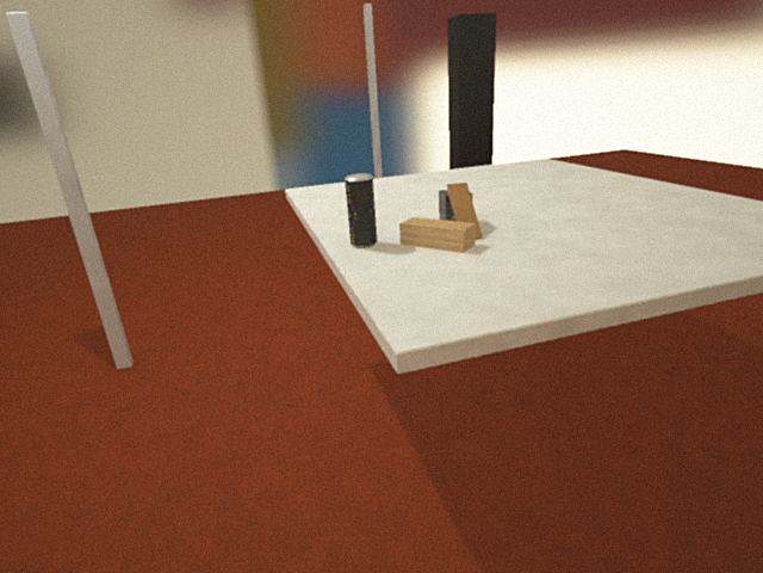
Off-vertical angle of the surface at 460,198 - 50 degrees
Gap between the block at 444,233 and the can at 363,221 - 0.05 metres
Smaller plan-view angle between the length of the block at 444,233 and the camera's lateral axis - 34 degrees
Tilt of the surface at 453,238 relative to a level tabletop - 90 degrees
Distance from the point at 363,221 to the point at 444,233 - 0.15 metres
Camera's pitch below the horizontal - 22 degrees
